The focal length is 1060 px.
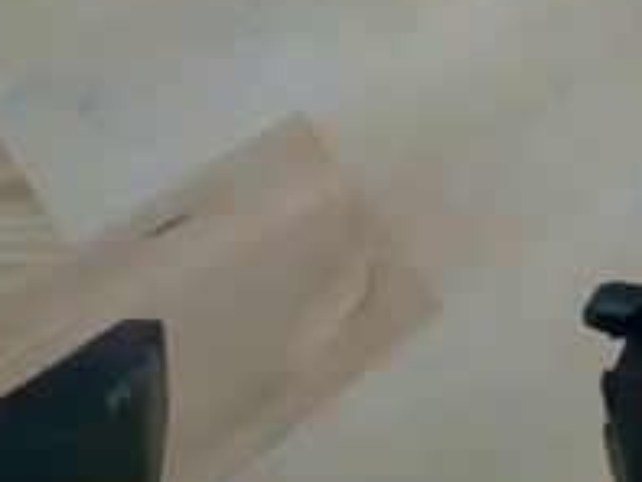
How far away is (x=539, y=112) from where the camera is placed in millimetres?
215

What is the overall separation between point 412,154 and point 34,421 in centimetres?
13.0

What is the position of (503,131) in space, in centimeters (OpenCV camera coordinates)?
(3.6, -2.2, 21.0)

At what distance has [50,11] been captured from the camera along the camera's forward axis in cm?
18.1

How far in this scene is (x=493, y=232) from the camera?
20.2 cm

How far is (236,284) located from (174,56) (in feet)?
0.14

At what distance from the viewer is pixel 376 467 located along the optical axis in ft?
0.59

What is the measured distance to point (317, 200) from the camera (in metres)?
0.19

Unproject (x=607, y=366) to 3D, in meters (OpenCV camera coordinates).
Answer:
(0.054, 0.023, 0.202)

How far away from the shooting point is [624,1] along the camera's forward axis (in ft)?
0.77

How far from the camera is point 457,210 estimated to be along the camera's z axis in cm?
20.0

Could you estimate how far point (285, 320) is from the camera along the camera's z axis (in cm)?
18.1

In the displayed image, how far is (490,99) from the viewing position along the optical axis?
0.693ft

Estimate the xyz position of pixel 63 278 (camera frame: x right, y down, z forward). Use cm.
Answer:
(-4.1, 0.6, 16.8)
